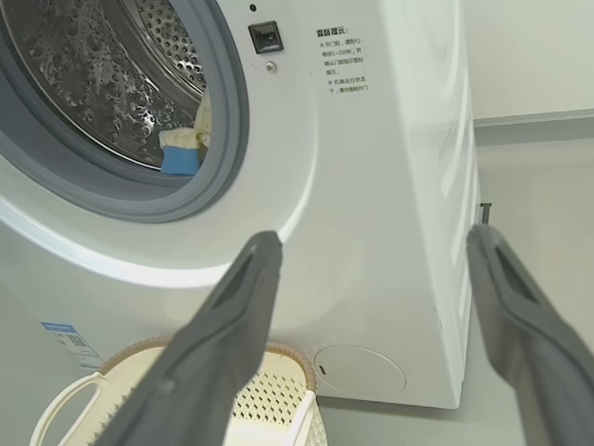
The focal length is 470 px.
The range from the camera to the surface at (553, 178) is 825 mm.
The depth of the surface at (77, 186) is 524 mm.
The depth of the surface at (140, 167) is 563 mm.
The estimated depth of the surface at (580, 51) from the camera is 769 mm.
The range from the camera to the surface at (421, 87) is 349 mm.
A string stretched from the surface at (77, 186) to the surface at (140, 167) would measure 67 mm.
